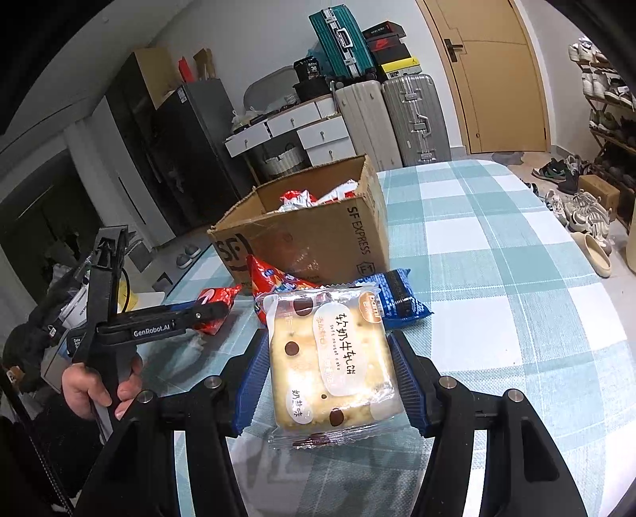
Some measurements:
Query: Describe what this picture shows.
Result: A gripper's jaws are around a wrapped snack on a checked tablecloth, with a cardboard box and other packets behind it, and suitcases, a door and shoes in the room beyond.
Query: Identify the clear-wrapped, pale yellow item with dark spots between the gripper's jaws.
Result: It is a packaged piece of bread or cake in a clear wrapper.
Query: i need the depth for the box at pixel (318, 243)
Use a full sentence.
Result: The range from the camera to the box at pixel (318, 243) is 0.258 m.
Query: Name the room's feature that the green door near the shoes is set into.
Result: The door is tan, not green, and it's set into a white wall.
